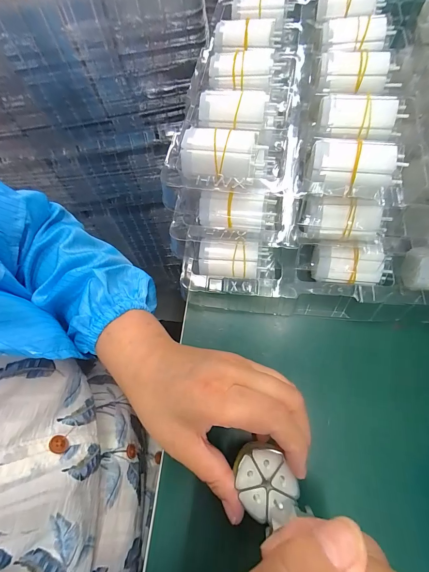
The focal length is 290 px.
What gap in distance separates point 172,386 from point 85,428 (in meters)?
0.09

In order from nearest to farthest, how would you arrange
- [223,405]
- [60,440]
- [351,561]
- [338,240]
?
1. [351,561]
2. [223,405]
3. [60,440]
4. [338,240]

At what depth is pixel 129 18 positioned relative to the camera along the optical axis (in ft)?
1.12

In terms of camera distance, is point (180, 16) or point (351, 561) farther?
point (180, 16)

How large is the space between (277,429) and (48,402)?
15.9cm

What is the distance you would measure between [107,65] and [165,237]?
1.336ft

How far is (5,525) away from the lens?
0.476ft

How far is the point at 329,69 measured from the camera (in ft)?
0.81

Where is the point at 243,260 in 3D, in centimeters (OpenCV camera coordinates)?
(2.6, -2.4, 26.3)

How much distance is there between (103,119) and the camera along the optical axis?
45.2 centimetres

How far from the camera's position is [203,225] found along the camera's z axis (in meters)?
0.26

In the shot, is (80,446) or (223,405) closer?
(223,405)

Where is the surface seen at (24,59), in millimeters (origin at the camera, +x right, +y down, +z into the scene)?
(-240, -287, 367)

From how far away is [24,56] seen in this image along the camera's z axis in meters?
0.36

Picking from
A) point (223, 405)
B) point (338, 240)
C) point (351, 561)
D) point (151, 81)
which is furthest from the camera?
point (151, 81)

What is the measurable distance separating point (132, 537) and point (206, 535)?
6.4cm

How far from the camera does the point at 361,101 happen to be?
223 millimetres

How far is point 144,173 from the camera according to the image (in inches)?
21.74

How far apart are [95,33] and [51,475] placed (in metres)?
0.46

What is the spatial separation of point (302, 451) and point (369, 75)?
0.982ft

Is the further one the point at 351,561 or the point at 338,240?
the point at 338,240

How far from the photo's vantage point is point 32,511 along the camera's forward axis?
157 mm

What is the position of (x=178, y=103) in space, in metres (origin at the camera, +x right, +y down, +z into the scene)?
(-0.055, -0.277, 0.438)
